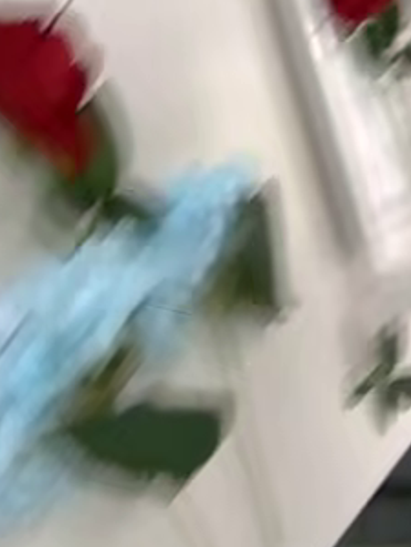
Input: In this picture, how far from the camera is point (386, 79)? Answer in metres.
Output: approximately 0.842 meters
Input: In this picture, how far from the camera is point (271, 332)? Answer in metres.
Output: approximately 0.616 meters
Input: In this picture, how far from the camera is point (30, 396)? Answer in metres.
Output: approximately 0.335 meters
Input: In this picture, how far from the camera is point (97, 154)? Answer in metres.
Output: approximately 0.432 meters
Input: In this picture, how far from the camera is point (223, 460)? Answer in metres.
Output: approximately 0.545 meters
Input: In this picture, how far from the camera is point (185, 502)? Answer in metres.
Output: approximately 0.509 meters
Input: Quick check: how far is point (223, 460) from point (185, 502)? Answer in metres.
Output: approximately 0.050 meters
Input: Estimate the distance that separates point (30, 396) and point (271, 332). Answer in metres.
Output: approximately 0.313 meters
